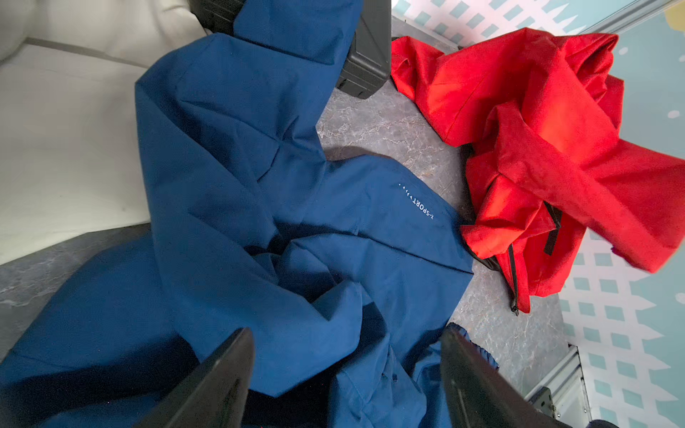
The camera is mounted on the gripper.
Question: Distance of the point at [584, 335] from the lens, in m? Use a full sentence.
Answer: The range from the camera to the point at [584, 335] is 0.626 metres.

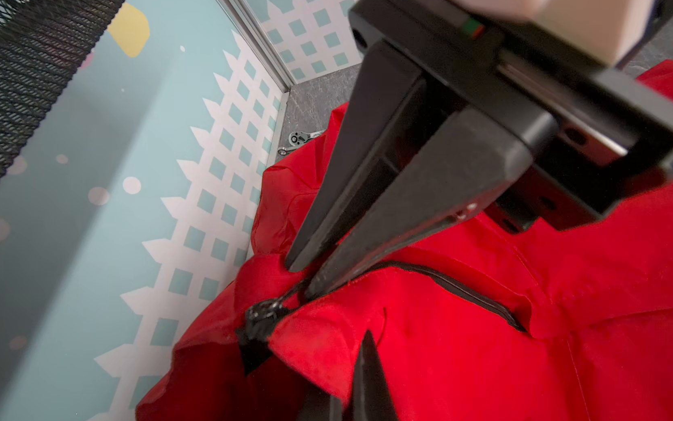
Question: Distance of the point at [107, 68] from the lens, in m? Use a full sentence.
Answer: The range from the camera to the point at [107, 68] is 0.338 metres.

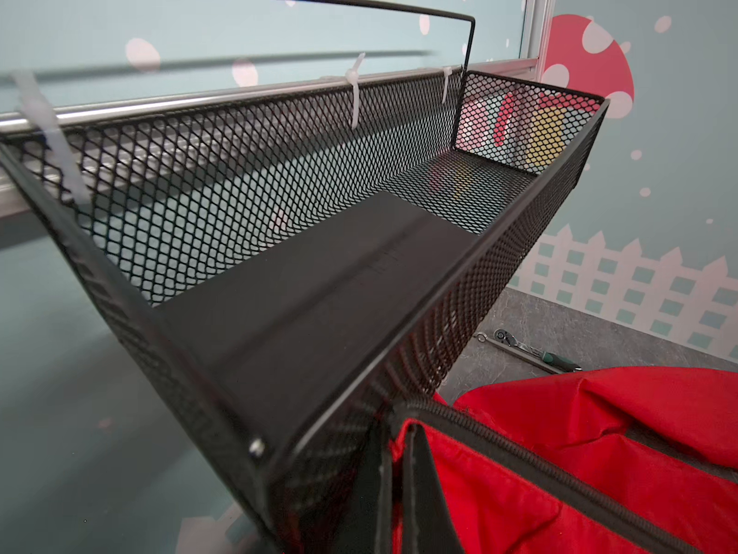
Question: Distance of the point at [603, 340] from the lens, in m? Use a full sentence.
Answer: The range from the camera to the point at [603, 340] is 0.555 metres.

